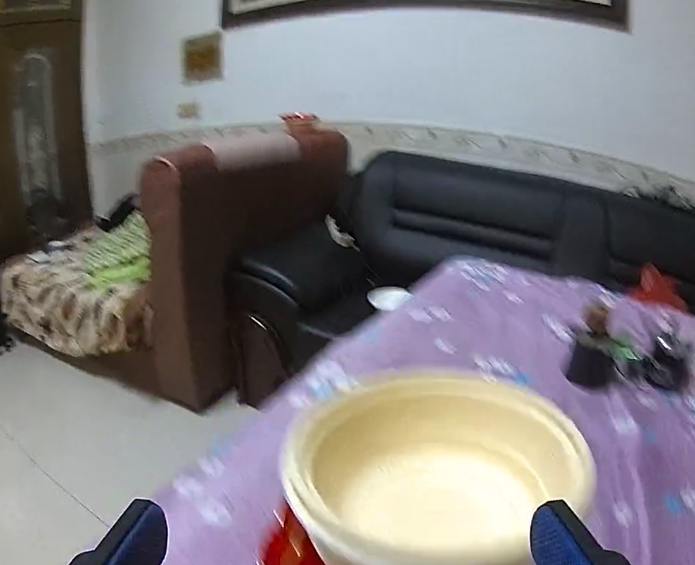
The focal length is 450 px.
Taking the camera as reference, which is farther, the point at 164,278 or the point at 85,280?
the point at 85,280

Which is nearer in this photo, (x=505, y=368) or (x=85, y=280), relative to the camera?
(x=505, y=368)

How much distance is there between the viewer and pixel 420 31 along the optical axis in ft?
5.613

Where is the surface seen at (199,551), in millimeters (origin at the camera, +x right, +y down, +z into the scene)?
(-101, 174, 247)

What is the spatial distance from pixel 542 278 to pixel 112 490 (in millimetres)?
1355

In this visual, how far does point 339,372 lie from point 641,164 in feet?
5.396

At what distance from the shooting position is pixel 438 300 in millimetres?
641

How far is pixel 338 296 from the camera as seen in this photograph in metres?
1.533

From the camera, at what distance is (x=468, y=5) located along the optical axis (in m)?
1.576

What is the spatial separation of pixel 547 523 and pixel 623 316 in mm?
673

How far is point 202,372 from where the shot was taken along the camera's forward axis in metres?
1.509

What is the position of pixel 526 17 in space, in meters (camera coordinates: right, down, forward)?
(0.698, -1.116, 1.490)

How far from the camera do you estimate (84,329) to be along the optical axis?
5.362 feet

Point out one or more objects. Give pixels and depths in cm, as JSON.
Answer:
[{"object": "cream bowls", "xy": [436, 488], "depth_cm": 22.2}]

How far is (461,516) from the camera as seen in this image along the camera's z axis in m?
0.202

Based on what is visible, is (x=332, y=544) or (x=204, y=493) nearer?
(x=332, y=544)

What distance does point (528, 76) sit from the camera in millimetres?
1580

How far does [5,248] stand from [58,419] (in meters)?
1.670
